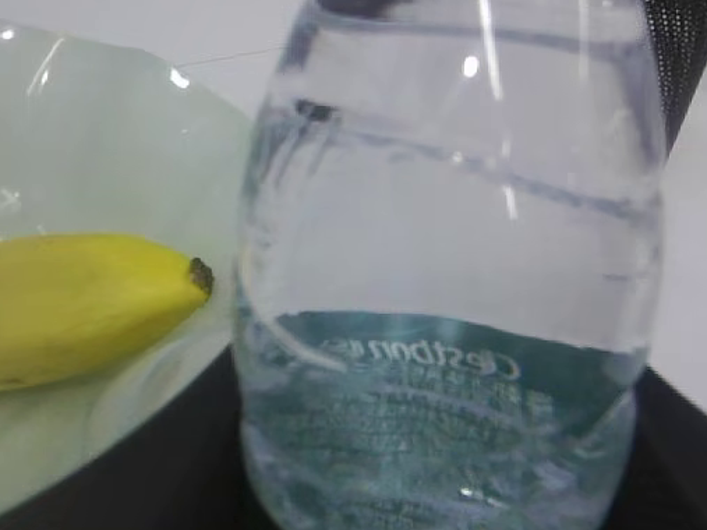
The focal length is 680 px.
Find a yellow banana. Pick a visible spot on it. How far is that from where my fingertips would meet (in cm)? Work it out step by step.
Where the fingertips would meet: at (425, 364), depth ≈ 12.0 cm
Yellow banana: at (71, 306), depth ≈ 16.7 cm
Forward = object depth - fingertip depth = 16.7 - 12.0 = 4.7 cm
Right of the fingertips ≈ -8.5 cm
Down from the fingertips ≈ -0.2 cm
Straight-line distance = √(forward² + right² + down²) = √(4.7² + (-8.5)² + (-0.2)²) = 9.7 cm
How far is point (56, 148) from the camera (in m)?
0.245
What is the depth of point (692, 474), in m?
0.073
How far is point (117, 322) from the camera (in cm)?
16.9
